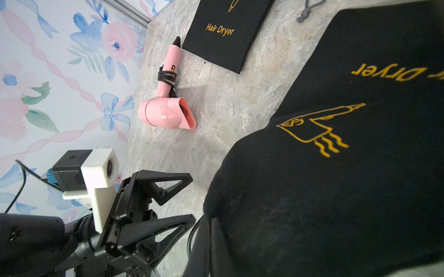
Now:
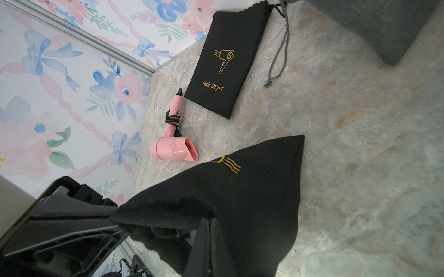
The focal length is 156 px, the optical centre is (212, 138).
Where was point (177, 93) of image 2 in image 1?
[174, 43]
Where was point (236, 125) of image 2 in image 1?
[249, 82]
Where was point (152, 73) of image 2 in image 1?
[148, 23]
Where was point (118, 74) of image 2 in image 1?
[105, 21]
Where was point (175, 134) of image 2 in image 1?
[169, 96]
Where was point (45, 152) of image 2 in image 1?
[20, 110]
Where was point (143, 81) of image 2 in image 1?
[136, 33]
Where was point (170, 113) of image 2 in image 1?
[164, 69]
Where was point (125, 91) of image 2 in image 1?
[115, 44]
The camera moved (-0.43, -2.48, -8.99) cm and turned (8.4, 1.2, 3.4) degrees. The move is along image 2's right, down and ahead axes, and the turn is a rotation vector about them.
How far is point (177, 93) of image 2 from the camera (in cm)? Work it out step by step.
Match in image 1: (174, 43)
Lens distortion: small, but non-square pixels can throw off triangulation
Depth by eye: about 53.7 cm
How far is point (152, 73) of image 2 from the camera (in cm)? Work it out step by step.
Match in image 1: (148, 23)
Lens distortion: small, but non-square pixels can throw off triangulation
Depth by eye: about 83.5 cm
